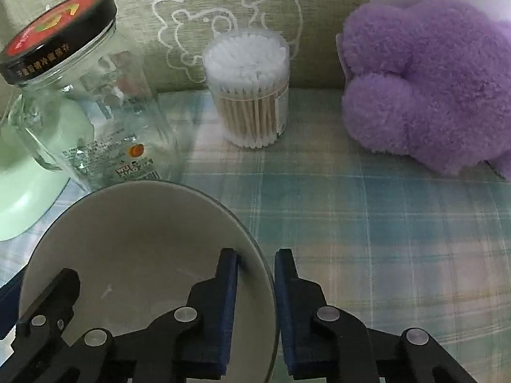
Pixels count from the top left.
Query: hey, in this photo is the cotton-swab tub at (249, 93) on the left or right side of the purple plush?
Result: Left
Query: Is a finger opening of 3 cm wide enough for the cotton-swab tub at (249, 93)? Return a boolean.
Result: False
